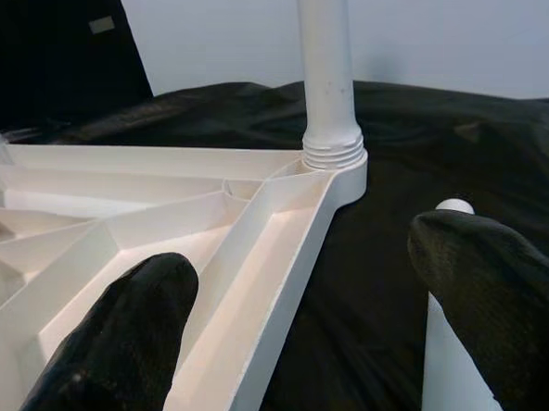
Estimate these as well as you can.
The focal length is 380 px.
Is the point at (x=10, y=355) less than 0.09 meters away from where the picture was taken? Return a boolean. false
Judge whether the point at (x=348, y=186) lies more than 0.6 meters away from the camera. Return a boolean. false
Distance of the point at (x=327, y=278) from camera < 0.16 meters? Return a boolean. false
